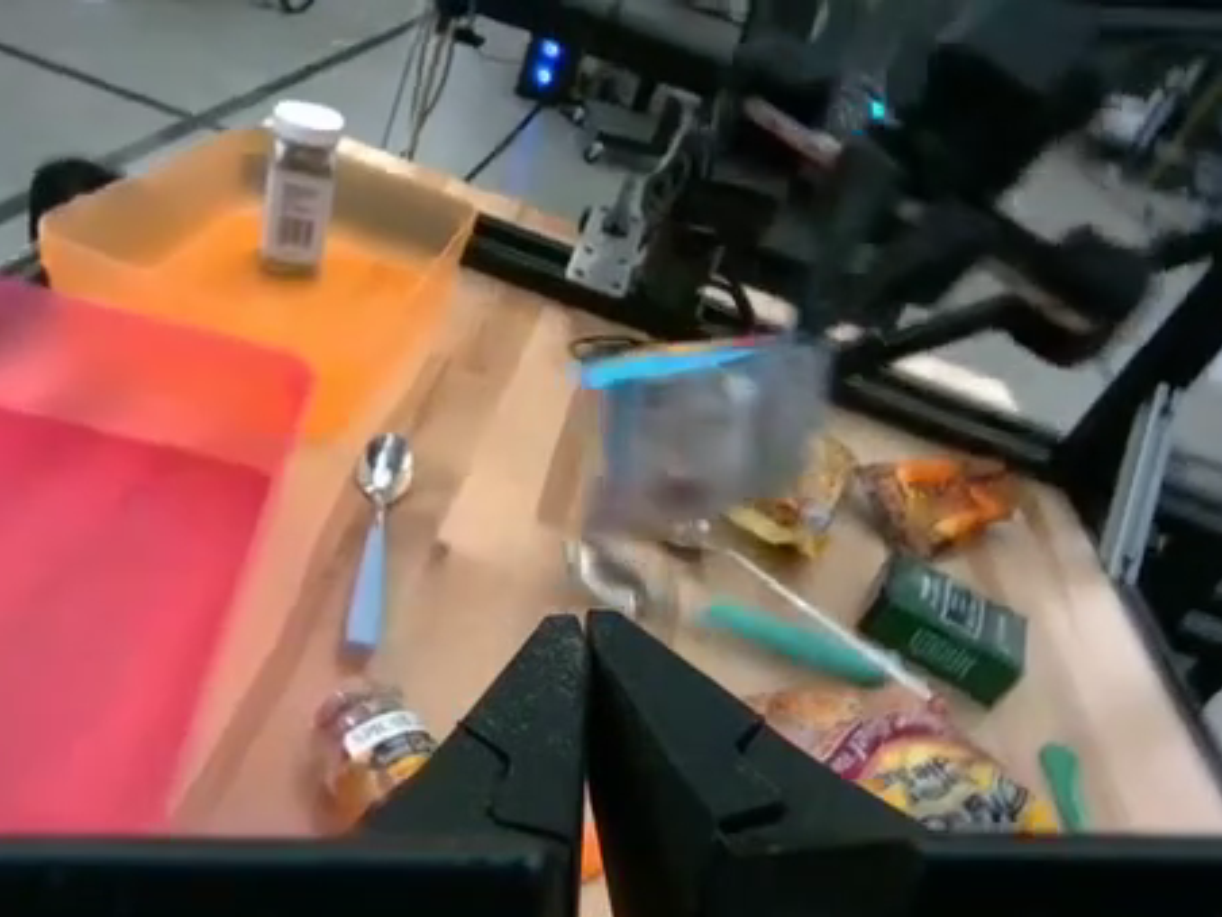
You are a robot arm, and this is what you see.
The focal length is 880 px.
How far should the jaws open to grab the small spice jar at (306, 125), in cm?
around 5 cm
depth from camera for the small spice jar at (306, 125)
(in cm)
around 56 cm
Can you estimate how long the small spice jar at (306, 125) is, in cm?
around 11 cm
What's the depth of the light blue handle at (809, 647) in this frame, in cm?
around 46 cm
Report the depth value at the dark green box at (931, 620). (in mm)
around 472 mm
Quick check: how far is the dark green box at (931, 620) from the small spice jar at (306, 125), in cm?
around 48 cm
